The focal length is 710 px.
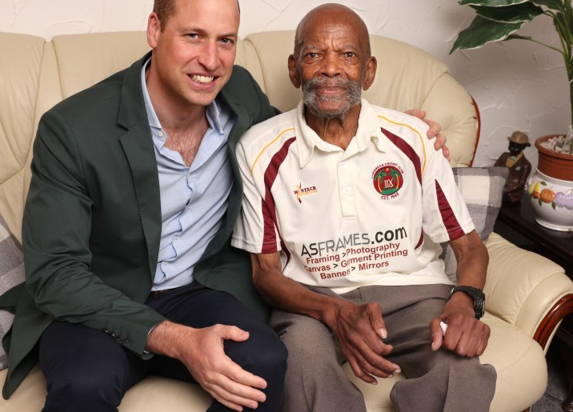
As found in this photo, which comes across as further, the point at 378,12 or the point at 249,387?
the point at 378,12

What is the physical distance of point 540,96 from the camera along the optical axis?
2.81m

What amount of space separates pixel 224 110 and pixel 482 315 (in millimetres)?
828

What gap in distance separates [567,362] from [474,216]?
0.60 metres

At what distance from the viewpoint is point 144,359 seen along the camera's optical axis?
58.2 inches

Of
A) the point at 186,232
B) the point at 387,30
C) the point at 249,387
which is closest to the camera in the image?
the point at 249,387

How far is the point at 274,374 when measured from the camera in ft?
4.78

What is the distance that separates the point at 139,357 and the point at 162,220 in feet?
1.02

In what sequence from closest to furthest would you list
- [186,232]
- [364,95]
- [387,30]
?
[186,232]
[364,95]
[387,30]

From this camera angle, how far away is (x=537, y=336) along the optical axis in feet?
5.86

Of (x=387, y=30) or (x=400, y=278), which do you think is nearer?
(x=400, y=278)

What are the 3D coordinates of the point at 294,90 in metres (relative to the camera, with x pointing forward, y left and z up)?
(2.12, -0.02, 0.35)

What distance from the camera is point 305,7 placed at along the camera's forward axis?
7.88ft

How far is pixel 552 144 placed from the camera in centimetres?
233

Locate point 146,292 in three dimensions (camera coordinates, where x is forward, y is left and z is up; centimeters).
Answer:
(167, 33, -20)

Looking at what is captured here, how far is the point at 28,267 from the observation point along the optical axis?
151 centimetres

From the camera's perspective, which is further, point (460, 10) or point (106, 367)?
point (460, 10)

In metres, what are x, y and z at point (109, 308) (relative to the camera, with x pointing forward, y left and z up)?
(1.49, 0.37, -0.21)

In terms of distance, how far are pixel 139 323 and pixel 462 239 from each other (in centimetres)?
83

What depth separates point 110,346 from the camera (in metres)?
1.49

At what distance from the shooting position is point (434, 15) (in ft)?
8.41

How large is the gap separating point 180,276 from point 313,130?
48 cm

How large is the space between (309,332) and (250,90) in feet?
2.23
